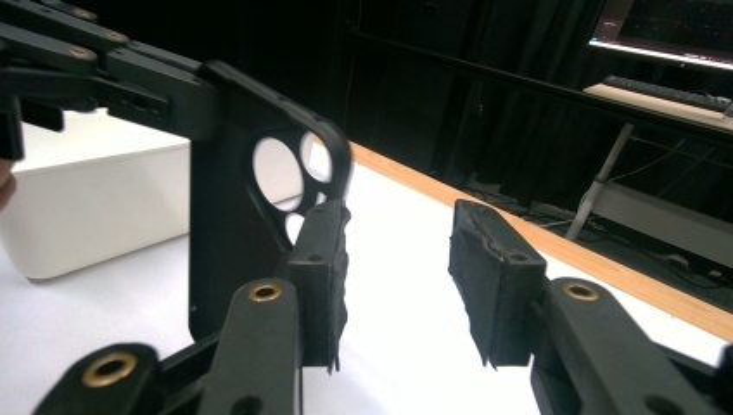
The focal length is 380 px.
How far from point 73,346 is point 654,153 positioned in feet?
6.222

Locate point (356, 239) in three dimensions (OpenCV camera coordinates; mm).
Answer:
(-9, 33, 385)

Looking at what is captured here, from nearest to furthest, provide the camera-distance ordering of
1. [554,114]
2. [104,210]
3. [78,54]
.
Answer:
[78,54], [104,210], [554,114]

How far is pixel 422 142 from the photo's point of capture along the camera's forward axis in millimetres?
1633

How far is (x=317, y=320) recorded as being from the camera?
75 mm

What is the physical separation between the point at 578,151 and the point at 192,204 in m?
2.100

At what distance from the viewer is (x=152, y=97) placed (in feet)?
0.440

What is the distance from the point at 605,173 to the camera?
145.3cm

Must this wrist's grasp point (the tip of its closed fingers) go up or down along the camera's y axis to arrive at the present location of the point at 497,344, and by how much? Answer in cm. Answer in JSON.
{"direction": "down", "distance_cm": 2.2}

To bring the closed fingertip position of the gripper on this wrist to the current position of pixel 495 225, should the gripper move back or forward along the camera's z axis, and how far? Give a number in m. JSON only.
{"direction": "back", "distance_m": 0.025}

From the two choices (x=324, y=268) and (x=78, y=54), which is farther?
(x=78, y=54)

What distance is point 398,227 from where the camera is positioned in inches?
16.43

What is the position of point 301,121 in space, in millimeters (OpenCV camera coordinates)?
(-23, -31, 135)

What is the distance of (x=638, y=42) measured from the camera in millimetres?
1298

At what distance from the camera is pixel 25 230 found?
0.814 ft

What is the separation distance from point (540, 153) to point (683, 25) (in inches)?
32.57

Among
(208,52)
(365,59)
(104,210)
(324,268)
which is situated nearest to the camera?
(324,268)

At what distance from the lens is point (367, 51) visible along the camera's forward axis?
4.727ft

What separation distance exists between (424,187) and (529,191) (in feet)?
5.678

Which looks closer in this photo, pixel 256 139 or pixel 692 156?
pixel 256 139

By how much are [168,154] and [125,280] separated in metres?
0.103

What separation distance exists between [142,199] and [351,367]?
8.11 inches

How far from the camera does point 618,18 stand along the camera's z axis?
1322mm

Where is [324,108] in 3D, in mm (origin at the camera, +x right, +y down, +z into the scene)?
(-166, -397, 1506)

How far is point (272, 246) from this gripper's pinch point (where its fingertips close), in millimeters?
70

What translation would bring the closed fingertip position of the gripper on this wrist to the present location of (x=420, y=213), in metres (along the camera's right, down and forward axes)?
(0.058, 0.001, 0.341)

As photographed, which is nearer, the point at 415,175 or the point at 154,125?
the point at 154,125
